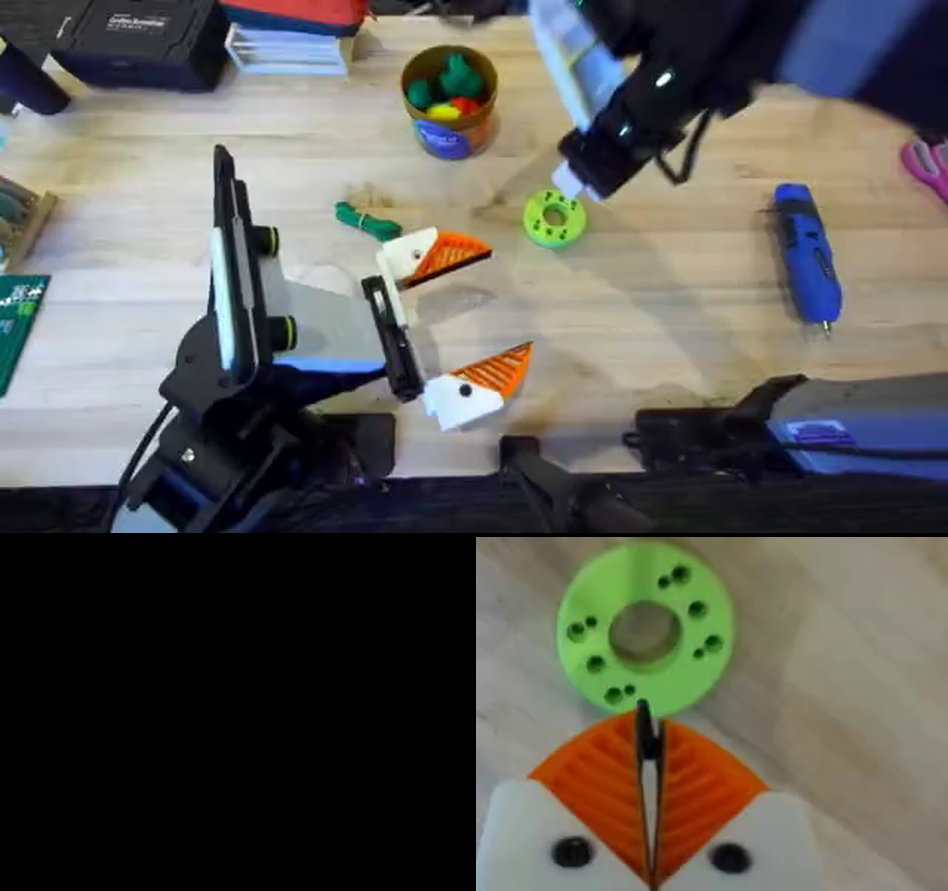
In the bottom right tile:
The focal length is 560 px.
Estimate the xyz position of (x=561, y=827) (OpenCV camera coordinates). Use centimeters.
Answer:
(-3.9, 2.9, 14.2)

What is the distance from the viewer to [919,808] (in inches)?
14.72

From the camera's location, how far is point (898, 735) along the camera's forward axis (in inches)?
13.72

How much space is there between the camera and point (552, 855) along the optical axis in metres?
0.13

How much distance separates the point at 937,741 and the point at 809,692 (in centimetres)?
8.9

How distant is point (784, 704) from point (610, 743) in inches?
6.70

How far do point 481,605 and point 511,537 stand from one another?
38mm

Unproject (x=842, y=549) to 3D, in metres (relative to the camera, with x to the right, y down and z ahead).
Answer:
(0.066, -0.084, 0.295)

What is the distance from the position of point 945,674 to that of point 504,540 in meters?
0.25

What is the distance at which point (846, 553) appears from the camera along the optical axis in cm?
29.6

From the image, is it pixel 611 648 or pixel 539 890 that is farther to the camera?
pixel 611 648

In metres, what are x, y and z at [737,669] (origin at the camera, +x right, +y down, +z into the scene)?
(0.013, -0.025, 0.313)

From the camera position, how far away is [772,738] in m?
0.34

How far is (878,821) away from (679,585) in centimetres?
20.5

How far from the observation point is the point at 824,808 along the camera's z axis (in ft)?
1.19

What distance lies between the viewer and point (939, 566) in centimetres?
30.8

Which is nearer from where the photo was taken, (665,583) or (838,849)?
(665,583)

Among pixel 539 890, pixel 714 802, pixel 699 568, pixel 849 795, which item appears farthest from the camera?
pixel 849 795

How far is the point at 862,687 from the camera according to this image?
33.2 centimetres

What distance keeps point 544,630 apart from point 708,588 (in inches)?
3.49

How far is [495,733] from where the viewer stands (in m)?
0.30

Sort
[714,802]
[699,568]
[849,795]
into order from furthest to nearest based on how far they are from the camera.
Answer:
1. [849,795]
2. [699,568]
3. [714,802]

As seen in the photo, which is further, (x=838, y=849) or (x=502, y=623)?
(x=838, y=849)
